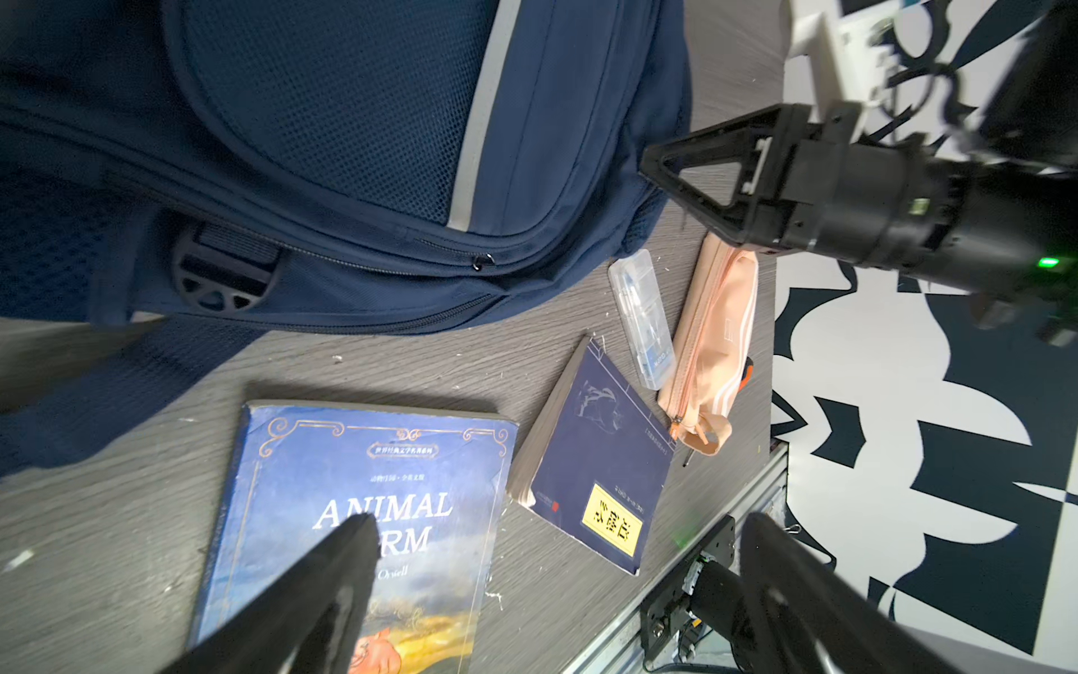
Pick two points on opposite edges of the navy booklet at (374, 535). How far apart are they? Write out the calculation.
Real span ≈ 15.9 cm
Opposite edges: (221, 507), (490, 557)
Span in the image = √((490 - 221)² + (557 - 507)²) = 274 px
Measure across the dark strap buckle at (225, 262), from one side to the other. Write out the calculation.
Real span ≈ 3.2 cm
Opposite edges: (208, 310), (237, 231)
Span in the image = √((237 - 208)² + (310 - 231)²) = 84 px
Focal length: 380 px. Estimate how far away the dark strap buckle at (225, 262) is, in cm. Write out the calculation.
Distance from the camera = focal length × real span / span in the image = 380 × 3.2 / 84 = 14.5 cm
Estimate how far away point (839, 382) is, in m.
0.587
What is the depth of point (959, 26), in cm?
44.0
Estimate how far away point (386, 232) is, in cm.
15.9
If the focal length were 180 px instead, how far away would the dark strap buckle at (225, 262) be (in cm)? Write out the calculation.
Distance from the camera = focal length × real span / span in the image = 180 × 3.2 / 84 = 6.9 cm
